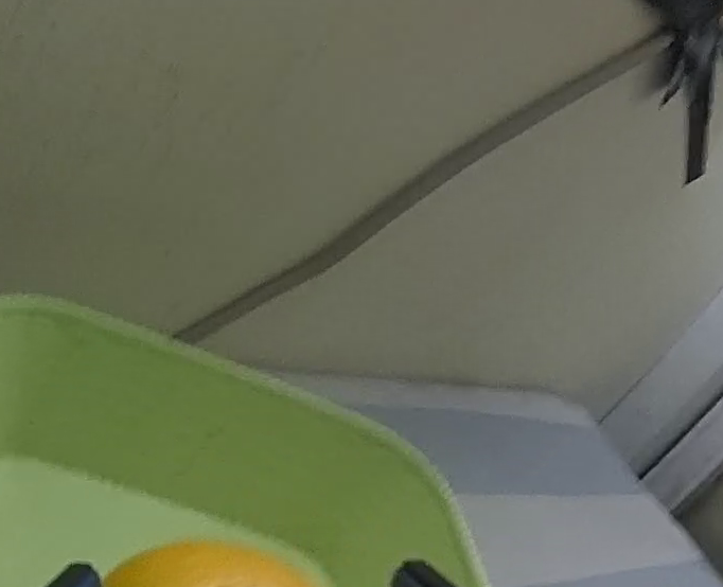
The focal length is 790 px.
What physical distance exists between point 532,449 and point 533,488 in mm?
45

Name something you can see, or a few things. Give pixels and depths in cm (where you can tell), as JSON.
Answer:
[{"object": "cable", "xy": [402, 210]}, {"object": "light green square tray", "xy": [138, 399], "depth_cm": 22.6}]

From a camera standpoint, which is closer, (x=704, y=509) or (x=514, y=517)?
(x=514, y=517)

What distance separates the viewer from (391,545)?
0.27 meters

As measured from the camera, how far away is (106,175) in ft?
0.91

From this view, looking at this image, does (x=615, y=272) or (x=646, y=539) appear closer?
(x=646, y=539)

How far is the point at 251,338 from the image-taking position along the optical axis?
0.37 meters

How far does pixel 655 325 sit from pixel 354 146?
1.143 feet

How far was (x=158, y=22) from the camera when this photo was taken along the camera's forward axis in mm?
248

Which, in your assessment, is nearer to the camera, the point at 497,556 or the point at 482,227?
the point at 497,556

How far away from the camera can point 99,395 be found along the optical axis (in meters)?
0.22

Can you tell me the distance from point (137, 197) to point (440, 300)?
0.19 m

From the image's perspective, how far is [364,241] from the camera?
1.191ft

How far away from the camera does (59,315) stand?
0.689 ft

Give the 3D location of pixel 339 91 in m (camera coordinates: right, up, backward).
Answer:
(-0.007, 0.080, -0.304)

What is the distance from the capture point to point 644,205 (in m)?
0.46

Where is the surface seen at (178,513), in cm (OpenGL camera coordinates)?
(-5.9, -7.1, -24.5)

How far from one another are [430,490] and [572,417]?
1.003 feet
